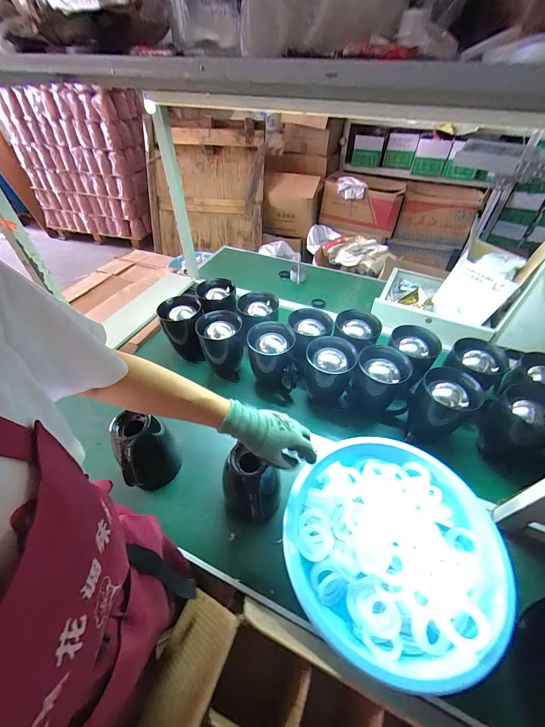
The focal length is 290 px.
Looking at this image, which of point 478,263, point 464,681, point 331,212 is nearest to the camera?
point 464,681

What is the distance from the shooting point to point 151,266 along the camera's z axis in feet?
7.73

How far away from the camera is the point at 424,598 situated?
0.49m

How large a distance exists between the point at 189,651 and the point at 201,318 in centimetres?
72.7

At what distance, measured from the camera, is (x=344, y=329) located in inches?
33.71

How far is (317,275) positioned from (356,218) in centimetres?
159.7

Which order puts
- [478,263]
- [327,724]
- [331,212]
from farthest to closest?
[331,212]
[478,263]
[327,724]

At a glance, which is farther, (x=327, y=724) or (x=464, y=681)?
(x=327, y=724)

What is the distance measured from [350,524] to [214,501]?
30.5 centimetres

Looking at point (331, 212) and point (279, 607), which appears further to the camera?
point (331, 212)

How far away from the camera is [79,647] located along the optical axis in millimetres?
236

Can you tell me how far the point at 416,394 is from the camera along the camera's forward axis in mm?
804

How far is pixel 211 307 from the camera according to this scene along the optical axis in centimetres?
92.0

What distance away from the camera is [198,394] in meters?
0.43

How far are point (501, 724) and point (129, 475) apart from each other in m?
0.74

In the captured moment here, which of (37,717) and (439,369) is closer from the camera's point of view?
(37,717)

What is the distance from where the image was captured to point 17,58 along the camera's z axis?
46.6 centimetres

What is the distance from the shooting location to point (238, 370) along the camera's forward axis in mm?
937

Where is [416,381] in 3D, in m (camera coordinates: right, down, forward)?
(0.396, 0.048, 0.810)

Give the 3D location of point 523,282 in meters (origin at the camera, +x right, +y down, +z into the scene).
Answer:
(0.702, -0.228, 0.825)

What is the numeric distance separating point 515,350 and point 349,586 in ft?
2.78

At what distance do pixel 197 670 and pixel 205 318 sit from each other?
0.74m

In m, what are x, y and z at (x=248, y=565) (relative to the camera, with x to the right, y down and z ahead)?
(-0.049, 0.410, 0.599)
